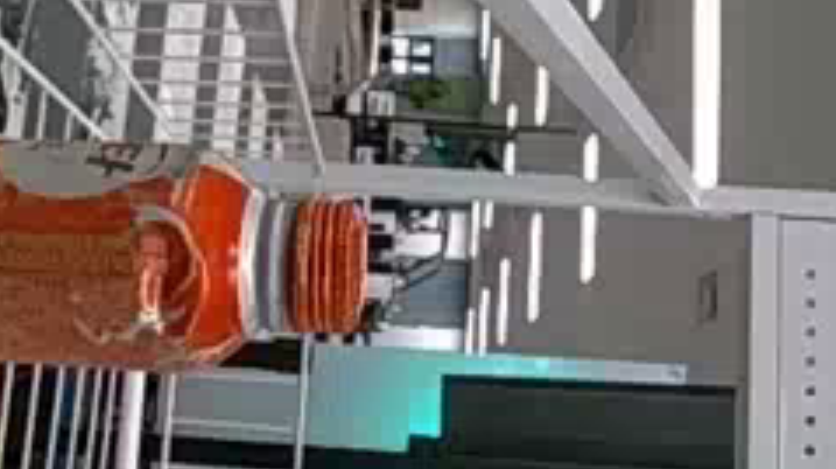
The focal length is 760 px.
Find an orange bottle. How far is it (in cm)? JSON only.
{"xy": [103, 253], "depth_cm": 18.8}
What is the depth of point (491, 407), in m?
1.369
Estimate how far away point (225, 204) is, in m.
0.196
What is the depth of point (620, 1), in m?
5.612
